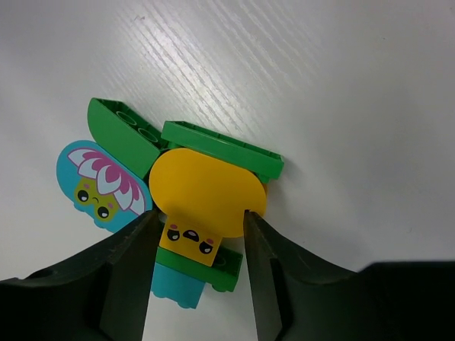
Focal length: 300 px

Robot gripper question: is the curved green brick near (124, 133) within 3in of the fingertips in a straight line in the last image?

Yes.

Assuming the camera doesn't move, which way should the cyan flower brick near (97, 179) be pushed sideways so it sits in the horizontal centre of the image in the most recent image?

right

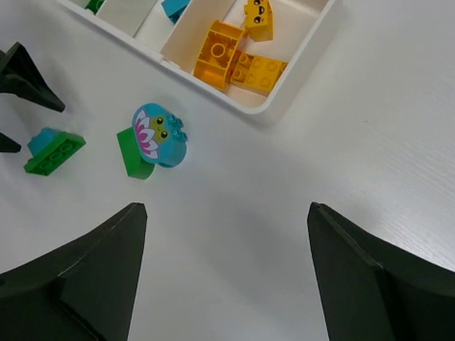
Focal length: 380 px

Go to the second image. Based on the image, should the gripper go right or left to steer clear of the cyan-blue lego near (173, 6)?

right

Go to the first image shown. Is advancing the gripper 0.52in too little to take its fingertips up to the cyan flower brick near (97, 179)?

Yes.

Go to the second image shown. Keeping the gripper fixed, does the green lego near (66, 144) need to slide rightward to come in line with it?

Yes.

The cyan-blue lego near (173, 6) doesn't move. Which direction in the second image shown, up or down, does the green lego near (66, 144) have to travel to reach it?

up

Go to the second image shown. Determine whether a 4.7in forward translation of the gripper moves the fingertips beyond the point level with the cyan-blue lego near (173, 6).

No.

